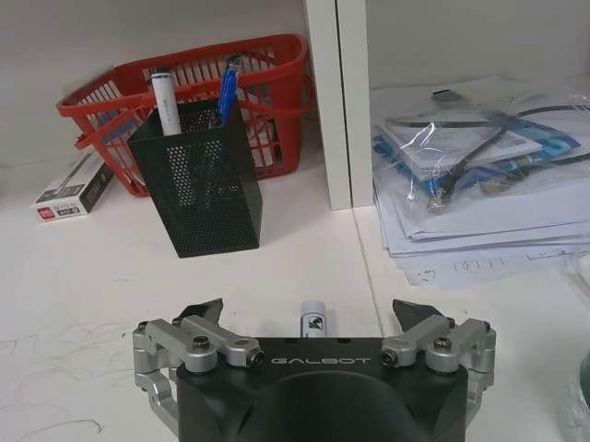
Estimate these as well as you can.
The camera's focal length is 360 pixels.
Q1. Find the depth of the surface at (331, 286). (Unit: cm)
A1. I'd say 26.0 cm.

Q2. I need the actual distance from the surface at (192, 251) to the surface at (476, 185), not the on-screen one. (Unit: cm)
A2. Estimated: 24.2 cm.

Q3. Distance between the surface at (217, 195) and the surface at (196, 174) please
(Unit: cm)
A3. Close to 2.3 cm.

Q4. Camera-to-surface at (196, 174) range in cm?
A4. I'd say 26.5 cm.

Q5. Is the surface at (17, 216) at less than 89 cm from the camera? Write 1 for yes and 0 for no.
A5. 1

Q6. camera to the surface at (192, 251) distance pls
(Unit: cm)
A6. 30.8 cm or so.

